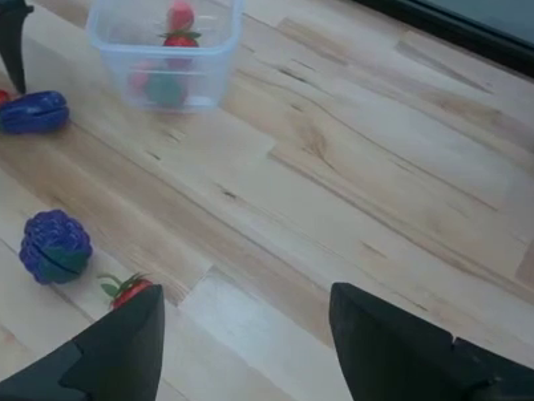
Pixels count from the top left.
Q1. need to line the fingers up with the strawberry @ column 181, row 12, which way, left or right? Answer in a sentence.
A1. The strawberry @ column 181, row 12 is positioned to the gripper's left.

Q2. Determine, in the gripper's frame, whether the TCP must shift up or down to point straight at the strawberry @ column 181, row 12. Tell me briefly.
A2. The gripper should go up.

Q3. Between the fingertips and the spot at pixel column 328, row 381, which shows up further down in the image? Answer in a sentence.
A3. In the image, the spot at pixel column 328, row 381 appears further down.

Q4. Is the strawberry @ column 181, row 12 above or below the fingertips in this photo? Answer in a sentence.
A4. The strawberry @ column 181, row 12 appears above the fingertips in the photo.

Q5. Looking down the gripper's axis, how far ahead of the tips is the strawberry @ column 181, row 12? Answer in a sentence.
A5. For the fingertips to be even with the strawberry @ column 181, row 12, the arm must advance 41.2 cm.

